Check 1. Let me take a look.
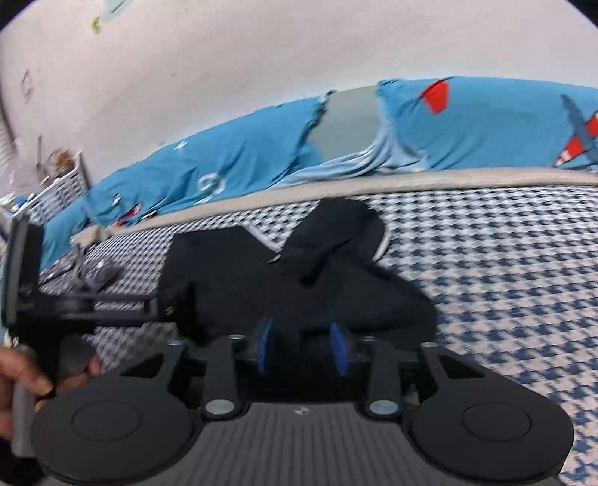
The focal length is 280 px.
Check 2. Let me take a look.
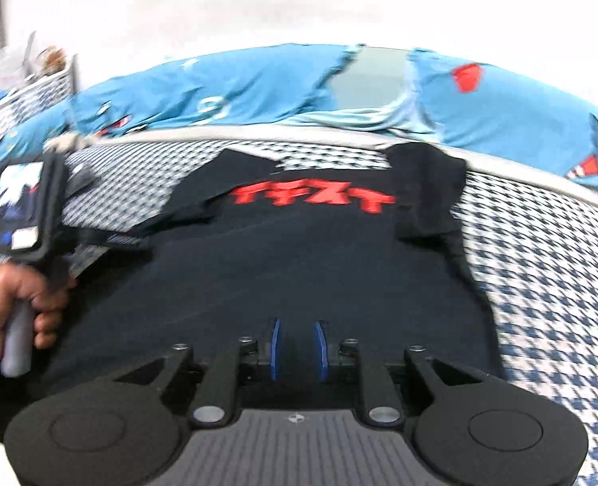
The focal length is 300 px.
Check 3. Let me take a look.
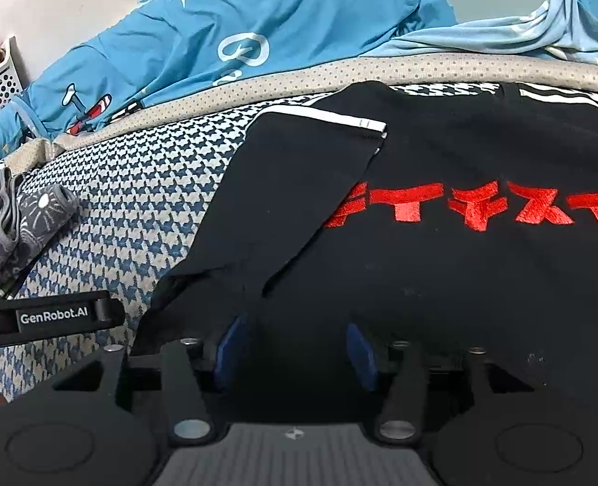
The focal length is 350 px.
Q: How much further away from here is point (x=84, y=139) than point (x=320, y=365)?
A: approximately 368 millimeters
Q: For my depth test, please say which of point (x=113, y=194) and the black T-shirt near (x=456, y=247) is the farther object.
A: point (x=113, y=194)
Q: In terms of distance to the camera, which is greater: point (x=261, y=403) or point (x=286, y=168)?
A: point (x=286, y=168)
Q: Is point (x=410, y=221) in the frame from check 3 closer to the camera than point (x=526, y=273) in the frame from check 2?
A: yes
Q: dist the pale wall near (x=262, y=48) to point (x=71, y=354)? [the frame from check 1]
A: approximately 605 millimeters
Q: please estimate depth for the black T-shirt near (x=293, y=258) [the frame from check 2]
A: approximately 264 millimeters
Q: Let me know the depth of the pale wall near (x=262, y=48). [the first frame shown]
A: approximately 457 millimeters
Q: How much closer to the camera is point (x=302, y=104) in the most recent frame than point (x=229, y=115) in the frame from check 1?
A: 222 millimeters
